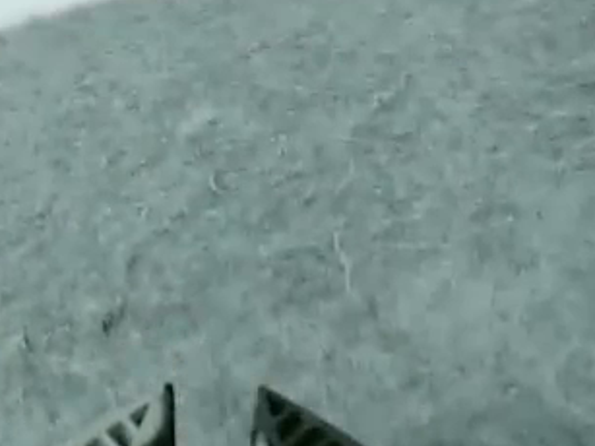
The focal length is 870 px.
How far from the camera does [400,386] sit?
21.0cm

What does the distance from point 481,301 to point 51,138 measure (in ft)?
0.515

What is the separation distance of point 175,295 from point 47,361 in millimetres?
39

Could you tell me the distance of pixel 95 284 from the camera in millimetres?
247

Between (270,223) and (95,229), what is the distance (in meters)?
0.054

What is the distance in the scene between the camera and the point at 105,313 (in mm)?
239

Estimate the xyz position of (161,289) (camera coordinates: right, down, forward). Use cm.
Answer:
(-3.8, 1.9, 24.2)

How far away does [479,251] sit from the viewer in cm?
23.4

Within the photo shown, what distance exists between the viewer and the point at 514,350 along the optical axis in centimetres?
21.2

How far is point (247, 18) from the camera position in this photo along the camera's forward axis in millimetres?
324

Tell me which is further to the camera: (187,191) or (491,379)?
(187,191)

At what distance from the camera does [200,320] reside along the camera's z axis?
233 mm

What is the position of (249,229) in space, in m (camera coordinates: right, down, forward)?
(-0.014, 0.002, 0.252)

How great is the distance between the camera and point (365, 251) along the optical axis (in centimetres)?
23.9

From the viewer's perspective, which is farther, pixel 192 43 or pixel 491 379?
pixel 192 43

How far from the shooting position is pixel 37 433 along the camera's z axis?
21.7cm

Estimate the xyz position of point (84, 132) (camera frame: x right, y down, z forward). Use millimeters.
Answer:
(-72, -31, 296)

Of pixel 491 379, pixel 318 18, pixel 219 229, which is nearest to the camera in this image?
pixel 491 379

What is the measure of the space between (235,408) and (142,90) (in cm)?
13.7

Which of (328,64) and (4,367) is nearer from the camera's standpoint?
(4,367)

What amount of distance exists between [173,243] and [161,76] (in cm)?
8.1

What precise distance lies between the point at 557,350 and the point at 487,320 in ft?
0.058

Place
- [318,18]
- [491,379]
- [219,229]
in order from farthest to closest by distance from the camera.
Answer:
[318,18]
[219,229]
[491,379]
